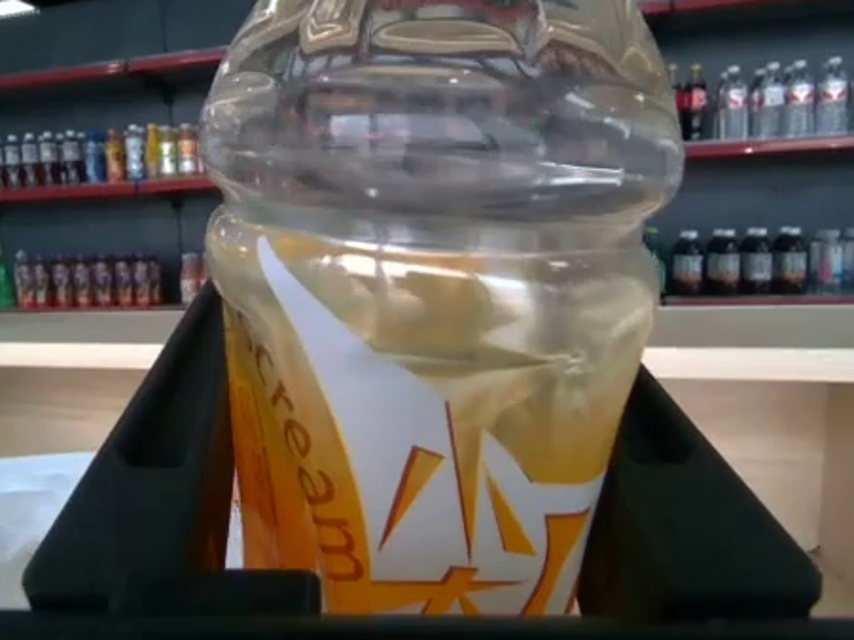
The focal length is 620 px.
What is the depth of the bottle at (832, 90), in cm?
152.2
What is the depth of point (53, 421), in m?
0.568
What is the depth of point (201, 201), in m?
1.933
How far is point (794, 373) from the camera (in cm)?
32.5
